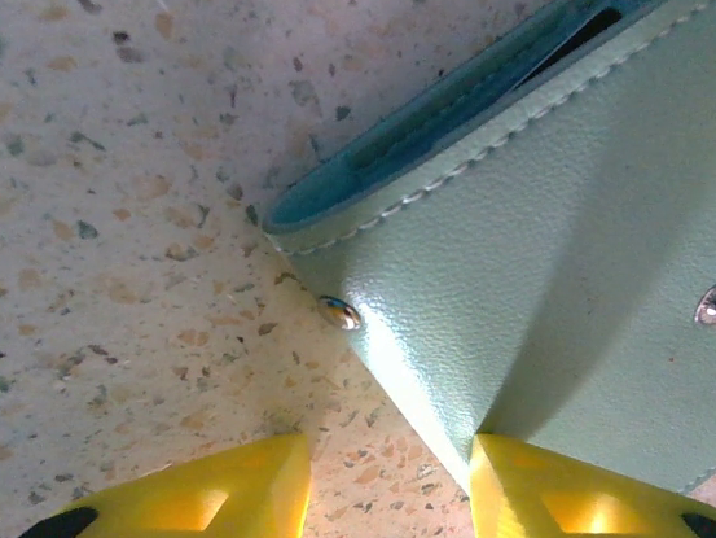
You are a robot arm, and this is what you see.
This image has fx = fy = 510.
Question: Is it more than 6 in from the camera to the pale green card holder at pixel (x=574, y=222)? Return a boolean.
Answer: False

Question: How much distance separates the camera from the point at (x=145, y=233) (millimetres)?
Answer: Close to 68 mm.

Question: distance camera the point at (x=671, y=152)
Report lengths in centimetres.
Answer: I'd estimate 6.9 cm.

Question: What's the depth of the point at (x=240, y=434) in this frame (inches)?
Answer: I'd estimate 3.4 in.

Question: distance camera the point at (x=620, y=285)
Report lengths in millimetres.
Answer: The depth is 78 mm.

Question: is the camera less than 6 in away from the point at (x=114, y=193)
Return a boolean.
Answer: True

